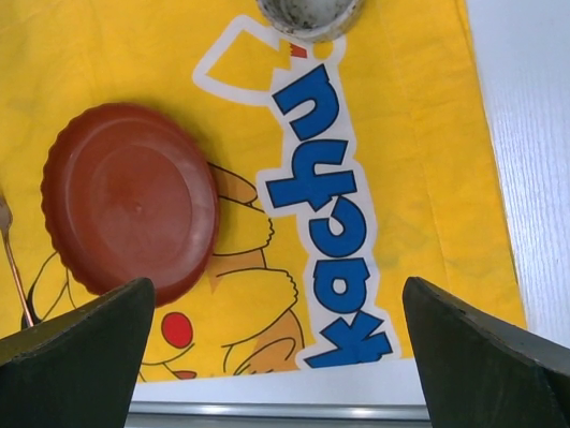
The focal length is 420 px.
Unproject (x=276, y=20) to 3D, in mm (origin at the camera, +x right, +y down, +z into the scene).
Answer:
(-6, -124, 273)

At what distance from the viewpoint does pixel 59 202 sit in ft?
1.254

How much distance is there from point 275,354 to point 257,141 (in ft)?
0.590

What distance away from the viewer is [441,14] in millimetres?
277

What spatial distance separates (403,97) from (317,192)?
0.091 metres

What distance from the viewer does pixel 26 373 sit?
2.94 inches

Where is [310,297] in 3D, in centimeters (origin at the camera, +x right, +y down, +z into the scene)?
(2.1, 6.8, 33.9)

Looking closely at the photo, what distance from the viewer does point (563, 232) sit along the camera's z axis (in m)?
0.280

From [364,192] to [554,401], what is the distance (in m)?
0.249

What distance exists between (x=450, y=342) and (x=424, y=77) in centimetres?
22.4

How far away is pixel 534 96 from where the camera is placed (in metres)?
0.271

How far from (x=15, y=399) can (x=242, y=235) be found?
27.3 centimetres

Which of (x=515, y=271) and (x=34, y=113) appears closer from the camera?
(x=515, y=271)

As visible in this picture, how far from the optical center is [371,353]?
0.332 metres

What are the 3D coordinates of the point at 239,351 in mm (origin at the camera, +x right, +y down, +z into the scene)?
(-40, 121, 366)

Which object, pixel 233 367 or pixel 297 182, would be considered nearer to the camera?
pixel 297 182

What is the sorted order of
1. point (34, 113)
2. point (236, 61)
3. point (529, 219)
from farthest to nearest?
point (34, 113) > point (236, 61) > point (529, 219)

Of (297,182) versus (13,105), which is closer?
(297,182)

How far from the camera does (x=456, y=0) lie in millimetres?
274

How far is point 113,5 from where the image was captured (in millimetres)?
342

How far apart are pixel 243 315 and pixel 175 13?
250 mm

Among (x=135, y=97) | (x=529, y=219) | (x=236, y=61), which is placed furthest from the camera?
(x=135, y=97)

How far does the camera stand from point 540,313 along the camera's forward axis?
29.2 centimetres
